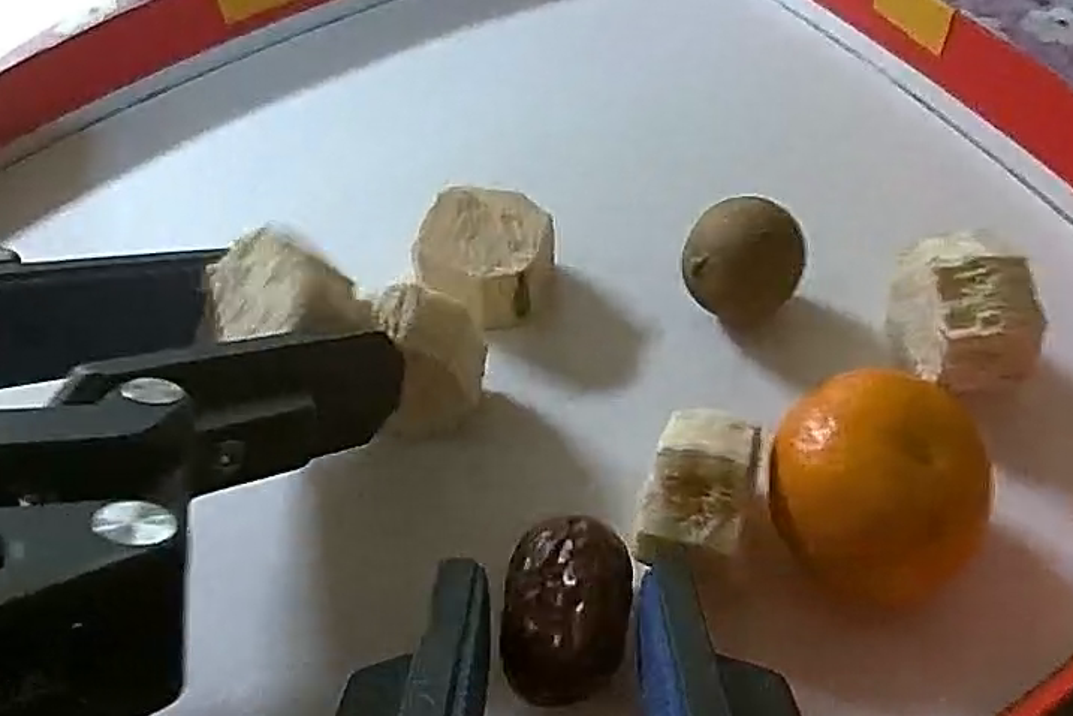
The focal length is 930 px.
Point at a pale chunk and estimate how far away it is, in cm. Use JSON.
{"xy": [698, 493], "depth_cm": 12.5}
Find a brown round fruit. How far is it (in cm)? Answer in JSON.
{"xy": [746, 261], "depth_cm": 15.7}
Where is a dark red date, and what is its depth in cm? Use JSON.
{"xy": [566, 608], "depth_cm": 12.1}
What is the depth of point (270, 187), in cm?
21.5
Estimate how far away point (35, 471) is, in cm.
7.7
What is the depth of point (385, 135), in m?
0.223
